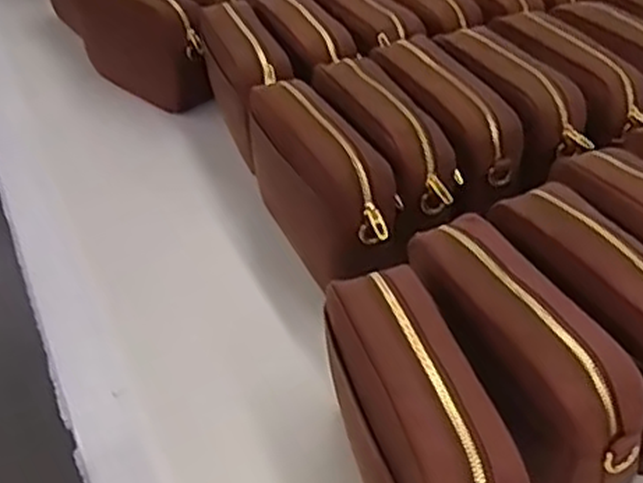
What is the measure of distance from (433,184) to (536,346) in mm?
209

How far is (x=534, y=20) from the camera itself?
782 millimetres

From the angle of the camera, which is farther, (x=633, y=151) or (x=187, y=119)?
(x=187, y=119)

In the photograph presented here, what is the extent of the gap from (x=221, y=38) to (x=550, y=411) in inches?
22.43

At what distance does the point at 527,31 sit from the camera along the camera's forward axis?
76.8 centimetres

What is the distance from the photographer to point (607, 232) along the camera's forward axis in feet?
1.637

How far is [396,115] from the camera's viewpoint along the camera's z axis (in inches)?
24.52

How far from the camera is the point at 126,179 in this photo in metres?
1.144

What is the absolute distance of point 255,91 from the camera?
2.263ft

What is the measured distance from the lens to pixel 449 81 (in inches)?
27.11

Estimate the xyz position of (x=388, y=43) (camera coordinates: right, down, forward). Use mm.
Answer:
(65, -189, 764)

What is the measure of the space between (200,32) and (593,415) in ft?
2.002

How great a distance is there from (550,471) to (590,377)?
0.058 metres

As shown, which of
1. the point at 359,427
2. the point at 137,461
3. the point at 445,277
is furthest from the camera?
the point at 137,461

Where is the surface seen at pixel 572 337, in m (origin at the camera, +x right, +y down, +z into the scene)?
(0.140, 0.053, 0.430)

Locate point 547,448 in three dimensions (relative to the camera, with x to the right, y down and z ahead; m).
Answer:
(0.126, 0.115, 0.426)

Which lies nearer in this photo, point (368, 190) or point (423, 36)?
point (368, 190)

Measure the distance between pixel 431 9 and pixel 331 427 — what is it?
1.525 ft

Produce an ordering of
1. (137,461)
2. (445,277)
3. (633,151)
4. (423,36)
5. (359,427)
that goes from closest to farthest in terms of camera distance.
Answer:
(359,427) < (445,277) < (137,461) < (633,151) < (423,36)

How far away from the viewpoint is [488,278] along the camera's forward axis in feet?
1.585

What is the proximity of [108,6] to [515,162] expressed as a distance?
0.541 m

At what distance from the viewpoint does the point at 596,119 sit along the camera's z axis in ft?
2.147
